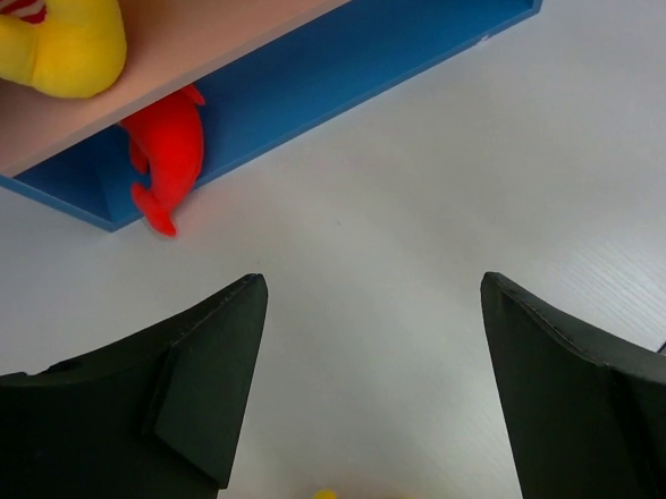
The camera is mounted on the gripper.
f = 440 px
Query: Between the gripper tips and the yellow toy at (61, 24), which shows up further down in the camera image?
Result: the gripper tips
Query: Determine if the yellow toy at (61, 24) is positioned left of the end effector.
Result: yes
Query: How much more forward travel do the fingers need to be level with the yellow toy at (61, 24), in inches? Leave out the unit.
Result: 7.8
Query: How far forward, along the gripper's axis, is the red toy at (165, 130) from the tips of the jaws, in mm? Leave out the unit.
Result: 243
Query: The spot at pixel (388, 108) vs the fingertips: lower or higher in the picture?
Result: higher
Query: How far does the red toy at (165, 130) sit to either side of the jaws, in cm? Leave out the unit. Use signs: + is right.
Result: -18.9
